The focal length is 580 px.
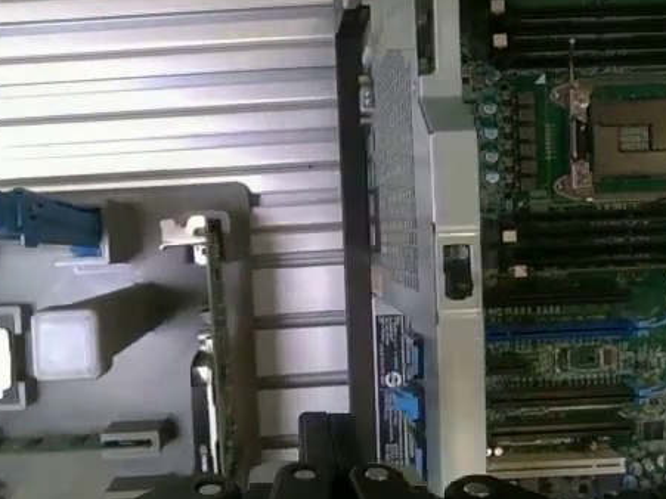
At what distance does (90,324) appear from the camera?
0.731ft

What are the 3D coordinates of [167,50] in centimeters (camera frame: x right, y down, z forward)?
(-10.7, -12.8, 36.7)

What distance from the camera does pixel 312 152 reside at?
14.75 inches

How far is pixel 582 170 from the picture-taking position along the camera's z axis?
1.194 feet

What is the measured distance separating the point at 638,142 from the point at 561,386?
15.6 cm

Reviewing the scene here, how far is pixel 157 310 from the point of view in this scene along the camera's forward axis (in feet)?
1.184

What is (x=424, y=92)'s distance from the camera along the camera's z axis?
0.224m

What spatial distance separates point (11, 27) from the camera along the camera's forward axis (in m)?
0.359

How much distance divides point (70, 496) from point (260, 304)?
17.4 cm

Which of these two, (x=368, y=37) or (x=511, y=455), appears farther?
(x=511, y=455)

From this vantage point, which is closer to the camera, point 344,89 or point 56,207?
point 56,207

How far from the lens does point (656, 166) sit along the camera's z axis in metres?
0.369

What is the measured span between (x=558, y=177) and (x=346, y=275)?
14.3 cm

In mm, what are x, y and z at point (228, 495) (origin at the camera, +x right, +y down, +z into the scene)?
(-18, 42, 97)

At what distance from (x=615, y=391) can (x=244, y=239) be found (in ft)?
0.813

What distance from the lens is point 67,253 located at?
333 mm

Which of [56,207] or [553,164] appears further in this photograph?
[553,164]

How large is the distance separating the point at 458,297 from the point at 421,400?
0.162ft

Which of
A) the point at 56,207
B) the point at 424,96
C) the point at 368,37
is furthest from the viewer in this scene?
the point at 368,37

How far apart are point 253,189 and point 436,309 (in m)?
0.194

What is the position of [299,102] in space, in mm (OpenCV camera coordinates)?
(-22, -94, 374)

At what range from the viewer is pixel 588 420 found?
36.9cm

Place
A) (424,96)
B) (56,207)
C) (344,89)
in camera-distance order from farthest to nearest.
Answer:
(344,89) → (56,207) → (424,96)
